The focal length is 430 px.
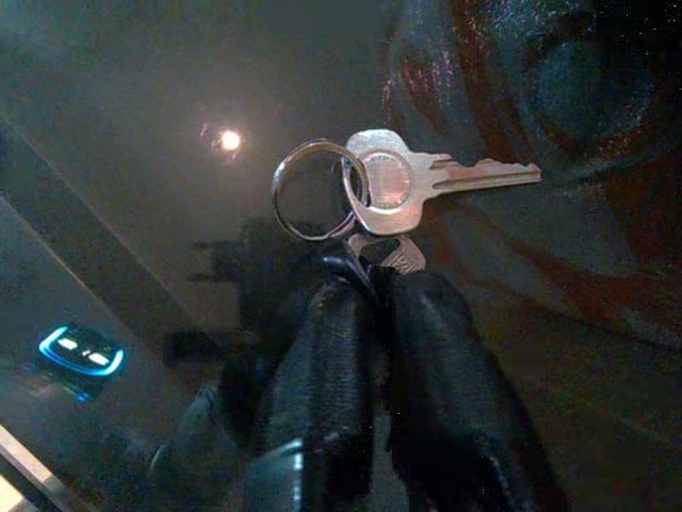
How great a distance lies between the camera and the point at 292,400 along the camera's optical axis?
62 mm

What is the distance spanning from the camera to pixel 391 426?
7.2cm

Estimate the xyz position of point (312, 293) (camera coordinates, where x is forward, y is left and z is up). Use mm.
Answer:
(85, 6, -8)

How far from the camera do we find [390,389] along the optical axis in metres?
0.07

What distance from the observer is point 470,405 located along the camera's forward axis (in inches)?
2.41

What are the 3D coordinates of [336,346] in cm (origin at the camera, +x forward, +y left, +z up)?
(7.0, 0.1, -1.5)

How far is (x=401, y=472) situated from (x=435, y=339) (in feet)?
0.07

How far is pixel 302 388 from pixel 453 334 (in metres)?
0.03

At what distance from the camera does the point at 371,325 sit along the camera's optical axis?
8.1cm

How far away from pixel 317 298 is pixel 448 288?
0.085ft

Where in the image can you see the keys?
[388,186]

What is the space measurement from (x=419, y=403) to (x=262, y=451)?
2.4 cm

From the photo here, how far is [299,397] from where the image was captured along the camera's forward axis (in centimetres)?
6.2

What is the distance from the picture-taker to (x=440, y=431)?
0.06 metres

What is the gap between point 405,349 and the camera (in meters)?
0.07
